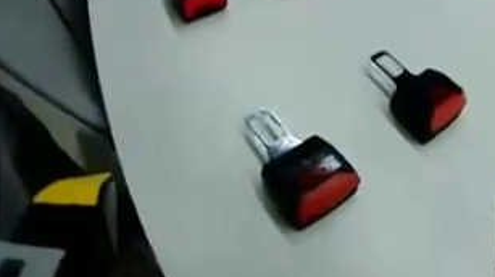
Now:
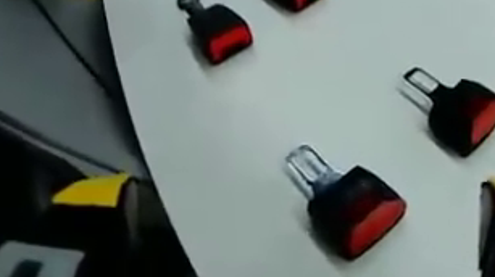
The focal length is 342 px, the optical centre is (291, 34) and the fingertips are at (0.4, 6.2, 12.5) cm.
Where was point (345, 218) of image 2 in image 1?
[297, 186]
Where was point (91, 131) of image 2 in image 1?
[54, 71]
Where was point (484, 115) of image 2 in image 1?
[446, 105]
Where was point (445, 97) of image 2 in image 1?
[409, 83]
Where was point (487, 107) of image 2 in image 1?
[449, 98]
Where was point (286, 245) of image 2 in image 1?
[236, 209]
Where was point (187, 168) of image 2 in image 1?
[146, 120]
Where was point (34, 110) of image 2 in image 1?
[3, 40]
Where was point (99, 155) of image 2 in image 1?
[59, 96]
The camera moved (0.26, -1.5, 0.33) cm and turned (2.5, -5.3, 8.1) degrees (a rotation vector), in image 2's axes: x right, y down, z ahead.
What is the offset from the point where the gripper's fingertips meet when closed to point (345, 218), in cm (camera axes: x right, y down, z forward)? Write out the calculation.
In image 1: (297, 186)
Lens distortion: too large to triangulate
Estimated depth ≈ 17.8 cm
Right of the camera ≈ 3.1 cm
Down from the camera ≈ 10.8 cm
From the fingertips = (right, down, depth) − fingertips = (3.1, 10.8, 17.8) − (0.4, 6.2, 12.5) = (2.7, 4.6, 5.3) cm
Between the fingers? no
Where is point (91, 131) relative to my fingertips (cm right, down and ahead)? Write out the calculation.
In image 1: (54, 71)
Lens distortion: too large to triangulate
Estimated depth ≈ 24.3 cm
Right of the camera ≈ -16.8 cm
Down from the camera ≈ 8.1 cm
From the fingertips = (right, down, depth) − fingertips = (-16.8, 8.1, 24.3) − (0.4, 6.2, 12.5) = (-17.2, 1.9, 11.8) cm
Between the fingers? no
